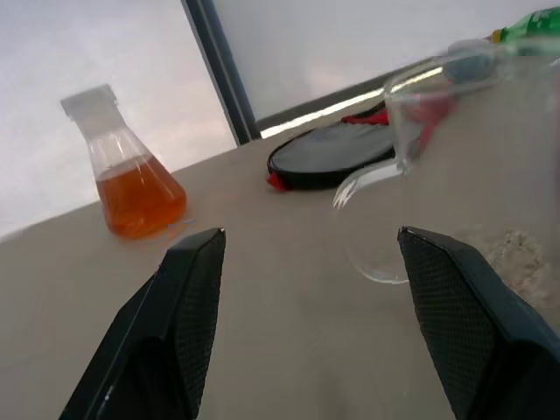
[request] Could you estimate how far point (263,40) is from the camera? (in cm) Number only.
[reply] 75.3
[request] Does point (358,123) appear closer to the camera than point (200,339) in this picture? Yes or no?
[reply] no
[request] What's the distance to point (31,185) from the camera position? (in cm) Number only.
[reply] 73.0
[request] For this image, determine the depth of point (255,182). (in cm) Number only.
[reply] 44.0
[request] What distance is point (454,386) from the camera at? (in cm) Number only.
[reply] 7.2
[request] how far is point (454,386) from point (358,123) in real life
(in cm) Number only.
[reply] 43.6
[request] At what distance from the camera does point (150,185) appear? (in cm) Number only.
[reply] 39.6
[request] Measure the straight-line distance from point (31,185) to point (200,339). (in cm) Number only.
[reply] 83.9
